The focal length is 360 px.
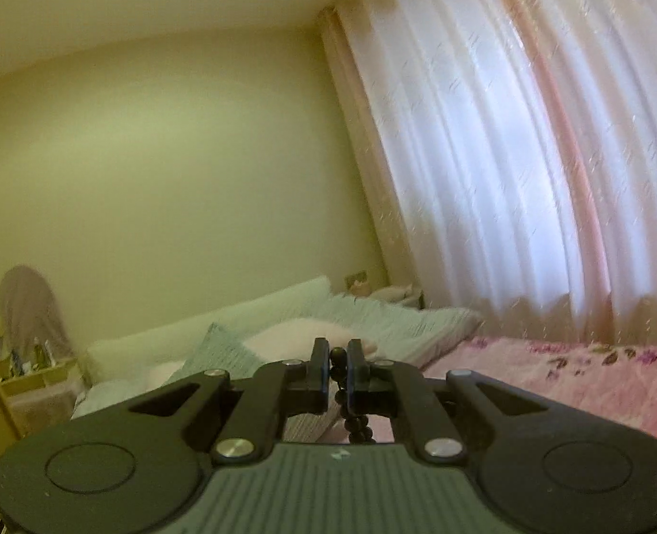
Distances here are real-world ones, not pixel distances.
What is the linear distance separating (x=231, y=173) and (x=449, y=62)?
1408 mm

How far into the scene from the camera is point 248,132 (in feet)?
6.979

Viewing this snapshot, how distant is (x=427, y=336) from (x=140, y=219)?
1.621m

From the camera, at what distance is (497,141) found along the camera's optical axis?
1.459 meters

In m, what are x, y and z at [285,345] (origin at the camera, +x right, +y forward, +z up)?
(-0.128, 1.044, -0.235)

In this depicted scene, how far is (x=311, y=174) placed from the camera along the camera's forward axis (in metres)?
2.327

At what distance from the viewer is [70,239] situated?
1.599 meters

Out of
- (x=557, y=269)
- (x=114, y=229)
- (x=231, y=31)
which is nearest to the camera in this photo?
(x=557, y=269)

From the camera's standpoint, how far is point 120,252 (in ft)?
5.729

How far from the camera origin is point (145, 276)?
181.2cm

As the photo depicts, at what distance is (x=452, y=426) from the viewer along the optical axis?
0.220 feet

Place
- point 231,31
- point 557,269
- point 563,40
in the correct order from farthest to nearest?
point 231,31, point 557,269, point 563,40

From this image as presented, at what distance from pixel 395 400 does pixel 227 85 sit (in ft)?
7.936

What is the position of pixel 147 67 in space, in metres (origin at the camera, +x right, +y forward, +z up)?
(-1.171, 1.802, 1.267)

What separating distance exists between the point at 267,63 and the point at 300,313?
5.667ft

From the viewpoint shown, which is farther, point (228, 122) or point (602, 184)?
point (228, 122)

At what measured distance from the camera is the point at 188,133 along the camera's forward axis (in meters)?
1.946

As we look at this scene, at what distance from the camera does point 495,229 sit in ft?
5.364

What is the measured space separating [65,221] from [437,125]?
2127 mm

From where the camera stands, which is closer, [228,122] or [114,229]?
[114,229]

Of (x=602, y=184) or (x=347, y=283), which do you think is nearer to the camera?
(x=602, y=184)

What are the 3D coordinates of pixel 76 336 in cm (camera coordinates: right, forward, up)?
(-140.1, 158.5, -38.8)

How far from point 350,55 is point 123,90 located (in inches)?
59.82
